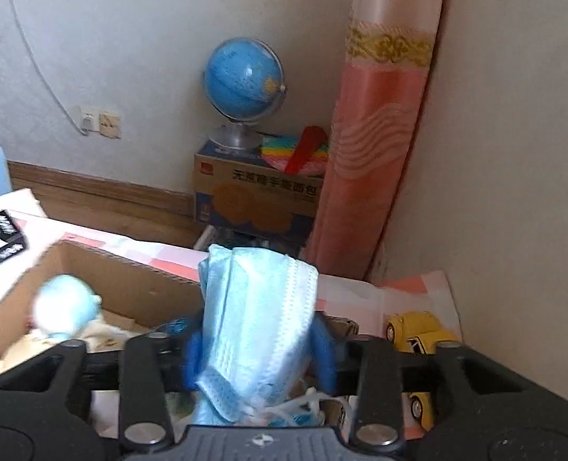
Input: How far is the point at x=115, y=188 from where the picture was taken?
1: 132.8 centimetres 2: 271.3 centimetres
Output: 1
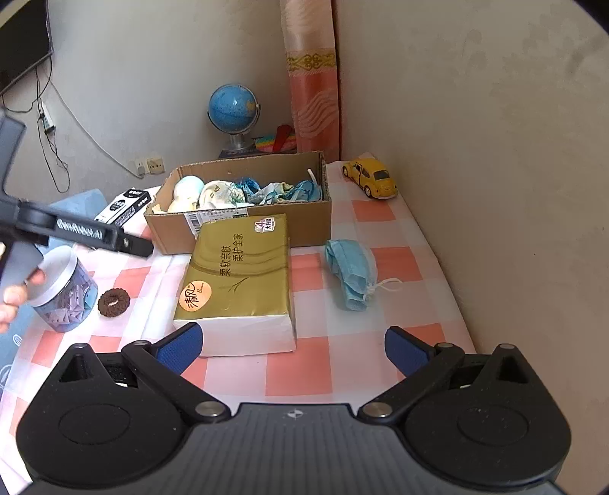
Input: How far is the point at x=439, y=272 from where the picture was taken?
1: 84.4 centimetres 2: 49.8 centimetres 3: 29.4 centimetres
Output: 3
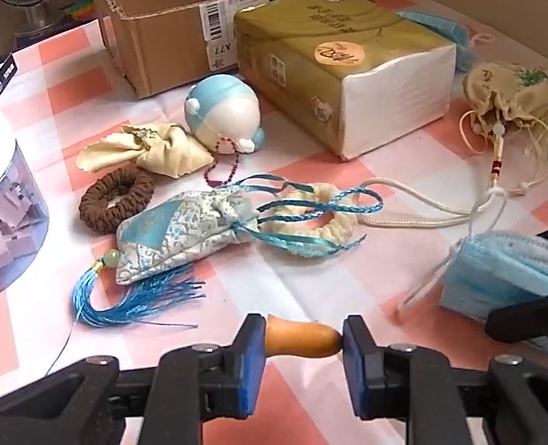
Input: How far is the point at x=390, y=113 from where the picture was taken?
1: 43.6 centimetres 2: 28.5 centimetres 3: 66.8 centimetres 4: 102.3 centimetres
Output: 2
